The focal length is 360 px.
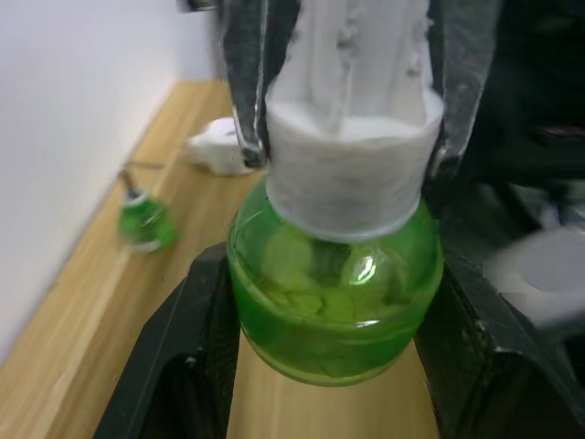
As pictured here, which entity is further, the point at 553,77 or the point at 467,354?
the point at 553,77

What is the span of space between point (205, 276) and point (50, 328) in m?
0.26

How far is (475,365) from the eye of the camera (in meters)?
0.06

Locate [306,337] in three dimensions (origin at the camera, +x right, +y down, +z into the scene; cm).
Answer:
(0.3, 2.1, 6.4)

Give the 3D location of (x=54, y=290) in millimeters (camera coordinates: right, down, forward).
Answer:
(-188, 56, 281)

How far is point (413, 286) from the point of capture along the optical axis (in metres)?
0.06

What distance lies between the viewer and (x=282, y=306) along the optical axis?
0.06 m

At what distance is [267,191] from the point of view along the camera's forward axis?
6.4 cm

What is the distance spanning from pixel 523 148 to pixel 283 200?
38.81 inches

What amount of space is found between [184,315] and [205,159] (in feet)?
1.05

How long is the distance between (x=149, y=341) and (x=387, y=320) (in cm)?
4.1

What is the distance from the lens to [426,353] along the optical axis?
0.250 ft

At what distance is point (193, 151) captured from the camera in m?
0.37

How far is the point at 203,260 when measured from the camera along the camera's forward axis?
0.248ft

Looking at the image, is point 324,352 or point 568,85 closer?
point 324,352

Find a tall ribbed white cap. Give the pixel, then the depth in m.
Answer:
(352, 174), 0.051 m

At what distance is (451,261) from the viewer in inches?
2.83

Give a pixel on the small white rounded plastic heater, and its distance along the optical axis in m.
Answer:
[217, 147], 0.344 m

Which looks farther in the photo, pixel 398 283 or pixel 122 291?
pixel 122 291
